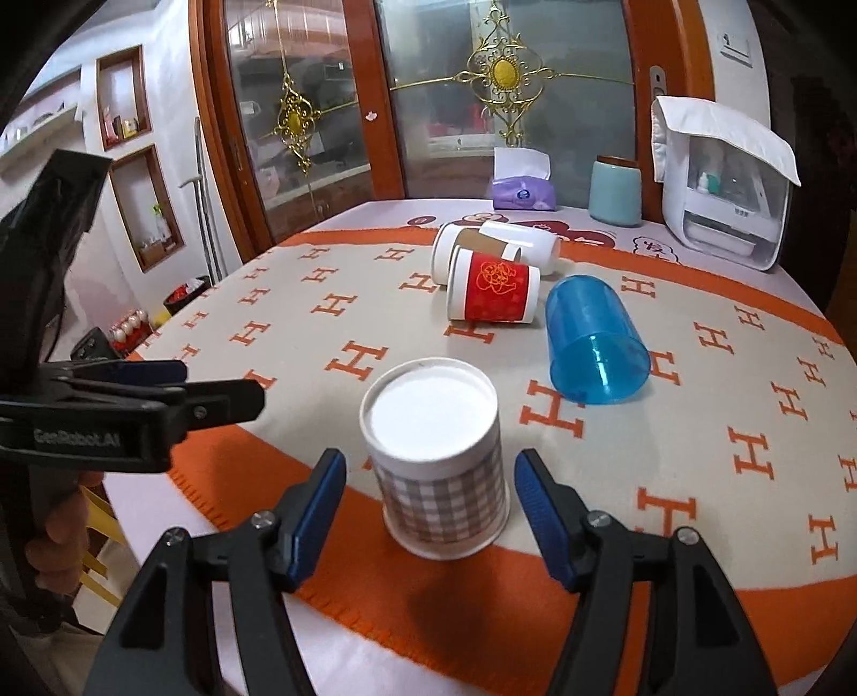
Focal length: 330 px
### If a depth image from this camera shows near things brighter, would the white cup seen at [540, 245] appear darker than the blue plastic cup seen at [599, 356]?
yes

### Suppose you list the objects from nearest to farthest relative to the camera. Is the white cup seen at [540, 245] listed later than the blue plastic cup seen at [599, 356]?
yes

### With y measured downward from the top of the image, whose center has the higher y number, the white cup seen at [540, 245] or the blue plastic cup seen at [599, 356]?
the blue plastic cup

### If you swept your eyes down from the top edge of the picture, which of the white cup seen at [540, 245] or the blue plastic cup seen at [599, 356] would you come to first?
the white cup

